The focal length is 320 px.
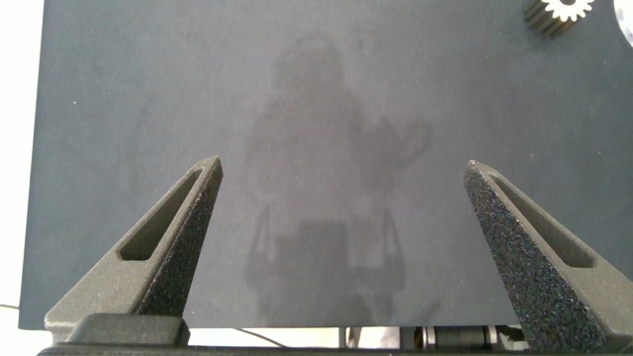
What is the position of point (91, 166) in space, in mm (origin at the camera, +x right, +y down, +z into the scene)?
(-196, -10, 278)

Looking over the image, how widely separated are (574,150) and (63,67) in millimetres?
461

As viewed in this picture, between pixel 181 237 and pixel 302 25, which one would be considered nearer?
pixel 181 237

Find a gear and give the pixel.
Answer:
(556,12)

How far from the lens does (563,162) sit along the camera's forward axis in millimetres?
277

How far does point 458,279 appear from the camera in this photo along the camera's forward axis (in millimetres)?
267

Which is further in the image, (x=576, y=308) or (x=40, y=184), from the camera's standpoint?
(x=40, y=184)

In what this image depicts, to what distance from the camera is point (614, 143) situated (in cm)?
27.8

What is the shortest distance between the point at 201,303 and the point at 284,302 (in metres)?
0.07

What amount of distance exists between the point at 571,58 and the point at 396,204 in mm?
207

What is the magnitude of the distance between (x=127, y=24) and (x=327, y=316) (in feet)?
1.04

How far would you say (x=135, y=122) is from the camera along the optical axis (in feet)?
0.93

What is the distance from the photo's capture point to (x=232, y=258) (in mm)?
270

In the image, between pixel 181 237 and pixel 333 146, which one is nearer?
pixel 181 237

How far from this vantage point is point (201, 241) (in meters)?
0.10

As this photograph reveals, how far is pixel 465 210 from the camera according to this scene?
273 millimetres

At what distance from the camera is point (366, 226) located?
0.27 m

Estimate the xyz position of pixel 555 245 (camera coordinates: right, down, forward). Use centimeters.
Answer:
(6.6, 1.9, 8.8)
